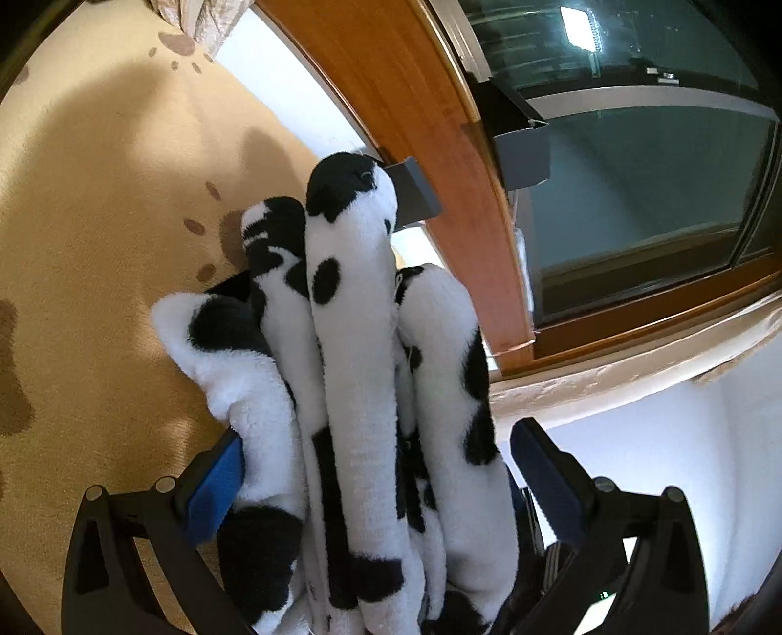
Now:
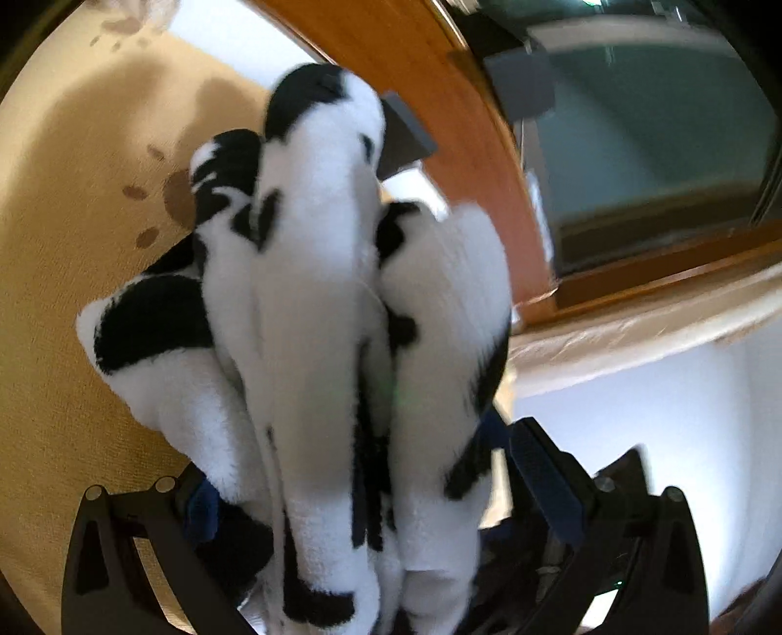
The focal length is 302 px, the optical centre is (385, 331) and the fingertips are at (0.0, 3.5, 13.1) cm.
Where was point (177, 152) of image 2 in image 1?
[229, 193]
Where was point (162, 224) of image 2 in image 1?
[218, 262]
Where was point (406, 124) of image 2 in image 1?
[419, 187]
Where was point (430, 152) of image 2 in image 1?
[436, 214]
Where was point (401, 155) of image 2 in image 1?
[410, 213]
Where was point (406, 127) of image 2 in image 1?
[418, 190]
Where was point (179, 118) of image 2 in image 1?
[229, 157]
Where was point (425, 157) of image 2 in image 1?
[431, 218]
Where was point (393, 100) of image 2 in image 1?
[411, 165]
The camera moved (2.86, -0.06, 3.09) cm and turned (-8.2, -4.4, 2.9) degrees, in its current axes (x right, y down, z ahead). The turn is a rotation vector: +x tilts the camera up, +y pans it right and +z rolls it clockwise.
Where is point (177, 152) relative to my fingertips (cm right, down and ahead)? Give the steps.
Same point in image 1: (229, 193)
Lens distortion: too large to triangulate
Estimated depth: about 11.8 cm
Right of the camera: about -11.9 cm
Down from the camera: about -10.2 cm
From the fingertips = (right, down, depth) - fingertips = (-11.9, -10.2, 11.8) - (0.0, 3.5, 13.1) = (-11.9, -13.7, -1.3) cm
Would closing now pinch that exact spot? no
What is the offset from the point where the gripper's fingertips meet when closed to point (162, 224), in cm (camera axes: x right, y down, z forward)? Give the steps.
Same point in image 1: (218, 262)
Lens distortion: too large to triangulate
Estimated depth: about 11.1 cm
Right of the camera: about -10.9 cm
Down from the camera: about -5.2 cm
From the fingertips = (right, down, depth) - fingertips = (-10.9, -5.2, 11.1) - (0.0, 3.5, 13.1) = (-10.9, -8.7, -2.0) cm
Would closing now pinch that exact spot? no
